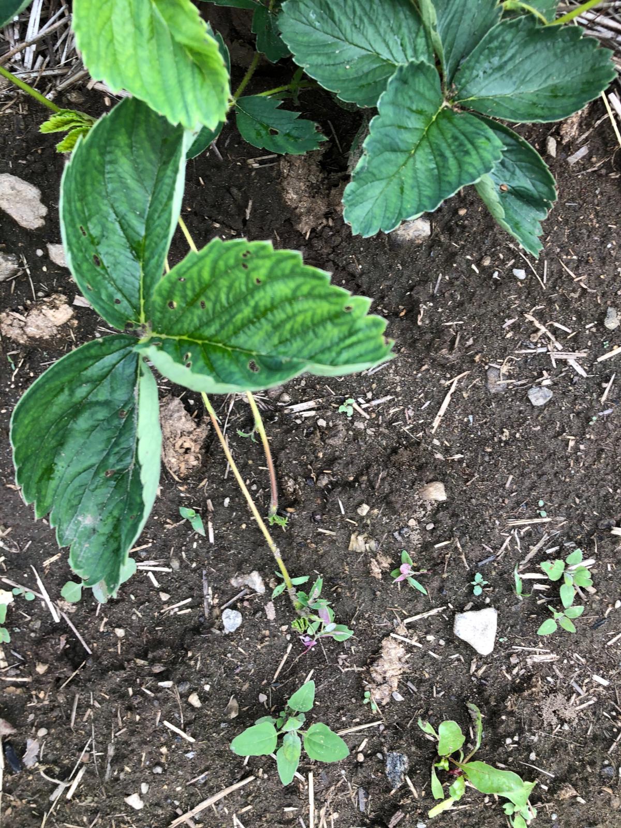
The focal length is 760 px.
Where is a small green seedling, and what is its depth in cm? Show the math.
Pixel: (291, 736)
Opposite edges: (231, 742), (339, 736)
Apparent size = sqrt((339 - 231)^2 + (742 - 736)^2) = 108 px
Actual size ≈ 4.0 cm
Depth = focal length * actual size / apparent size = 760 * 4.0 / 108 = 28.1 cm
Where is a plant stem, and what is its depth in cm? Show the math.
Pixel: (250, 502)
Opposite edges: (202, 393), (296, 611)
Apparent size = sqrt((296 - 202)^2 + (611 - 393)^2) = 237 px
Actual size ≈ 8.7 cm
Depth = focal length * actual size / apparent size = 760 * 8.7 / 237 = 27.9 cm
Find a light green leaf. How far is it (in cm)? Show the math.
Pixel: (90, 454)
Opposite edges: (90, 342), (90, 586)
Apparent size = 586 - 342 = 244 px
Actual size ≈ 6.7 cm
Depth = focal length * actual size / apparent size = 760 * 6.7 / 244 = 20.9 cm
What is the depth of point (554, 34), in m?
0.220
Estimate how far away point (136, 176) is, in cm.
20.3
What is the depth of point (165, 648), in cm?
28.7
